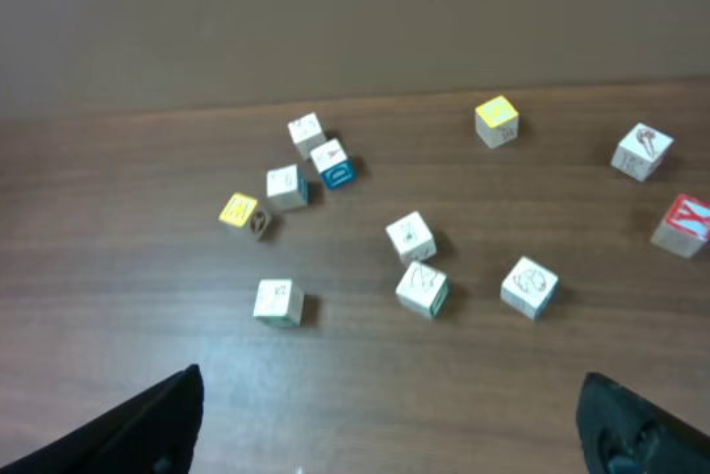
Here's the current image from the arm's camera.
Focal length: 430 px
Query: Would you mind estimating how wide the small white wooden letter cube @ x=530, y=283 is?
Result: 0.033 meters
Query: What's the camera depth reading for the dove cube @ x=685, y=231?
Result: 0.304 meters
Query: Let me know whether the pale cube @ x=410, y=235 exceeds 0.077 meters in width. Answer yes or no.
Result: No
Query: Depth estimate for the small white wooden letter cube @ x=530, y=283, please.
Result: 0.309 meters
